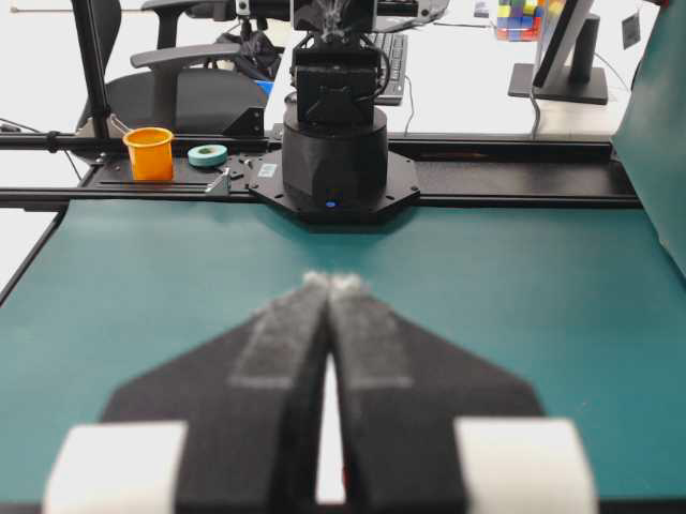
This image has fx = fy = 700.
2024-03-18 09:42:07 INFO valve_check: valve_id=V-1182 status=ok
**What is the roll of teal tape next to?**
The roll of teal tape is next to the orange cup.

**Which has more distance from the camera: the orange cup at [149, 151] or the spot at [124, 360]?**
The orange cup at [149, 151].

**Which object has the greater depth, the spot at [151, 237] or the spot at [225, 300]?**
The spot at [151, 237].

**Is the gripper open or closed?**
Closed, or very nearly so

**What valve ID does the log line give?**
The log line gives the valve ID V-1182.

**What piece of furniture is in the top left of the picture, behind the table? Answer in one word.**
Chair

**camera to the spot at [679, 317] distance pls**
64.8 centimeters.

